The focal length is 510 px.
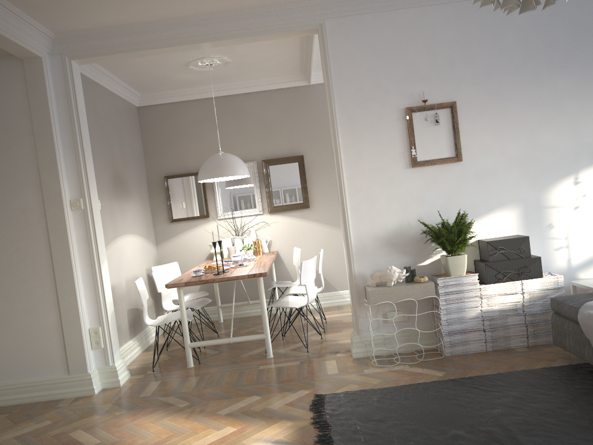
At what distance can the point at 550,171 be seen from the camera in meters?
4.04

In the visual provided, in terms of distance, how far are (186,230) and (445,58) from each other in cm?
360

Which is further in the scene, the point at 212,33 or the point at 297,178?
the point at 297,178

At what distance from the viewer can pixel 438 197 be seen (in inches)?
159

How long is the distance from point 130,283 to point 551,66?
4.25 meters

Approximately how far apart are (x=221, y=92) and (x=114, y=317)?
305 cm

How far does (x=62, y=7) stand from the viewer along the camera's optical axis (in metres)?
3.47

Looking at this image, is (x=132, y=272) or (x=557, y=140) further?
(x=132, y=272)

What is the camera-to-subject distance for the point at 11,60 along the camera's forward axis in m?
3.90

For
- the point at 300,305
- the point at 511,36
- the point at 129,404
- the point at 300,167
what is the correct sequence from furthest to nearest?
the point at 300,167 → the point at 300,305 → the point at 511,36 → the point at 129,404

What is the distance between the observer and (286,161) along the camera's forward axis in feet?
20.2

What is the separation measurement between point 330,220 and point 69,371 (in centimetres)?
332

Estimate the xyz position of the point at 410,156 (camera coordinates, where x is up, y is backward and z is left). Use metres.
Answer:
(0.59, -4.04, -0.90)

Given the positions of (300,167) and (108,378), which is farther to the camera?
(300,167)

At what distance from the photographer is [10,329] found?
400 centimetres

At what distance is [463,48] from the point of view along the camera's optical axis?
3.99 m

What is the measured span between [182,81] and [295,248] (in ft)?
7.41

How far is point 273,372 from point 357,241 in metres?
1.21

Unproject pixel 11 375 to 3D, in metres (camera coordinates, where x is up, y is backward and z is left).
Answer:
(-1.13, -4.02, 2.23)

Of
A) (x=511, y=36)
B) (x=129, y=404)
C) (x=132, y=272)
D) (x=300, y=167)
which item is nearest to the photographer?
(x=129, y=404)

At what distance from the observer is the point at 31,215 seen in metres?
3.96

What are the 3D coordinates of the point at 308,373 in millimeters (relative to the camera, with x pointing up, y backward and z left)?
(-1072, -3857, -94)

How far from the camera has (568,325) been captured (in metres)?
3.29
